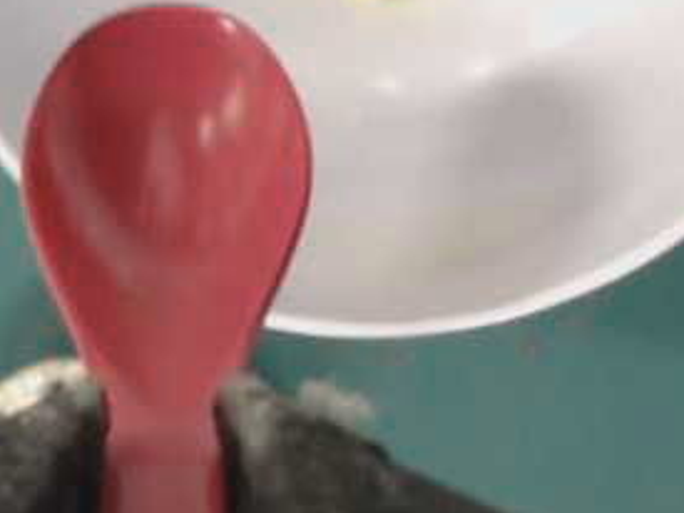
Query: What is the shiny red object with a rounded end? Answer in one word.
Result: Spoon
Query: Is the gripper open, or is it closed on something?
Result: The gripper is closed on the handle of a red spoon.
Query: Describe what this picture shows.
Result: A gripper with dark, worn fingers holds a red spoon upright in front of a white bowl on a green surface.
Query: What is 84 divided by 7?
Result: It is 12.
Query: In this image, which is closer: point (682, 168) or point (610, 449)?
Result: point (682, 168)
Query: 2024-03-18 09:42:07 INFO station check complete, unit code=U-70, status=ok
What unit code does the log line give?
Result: The log line gives the unit code U-70.
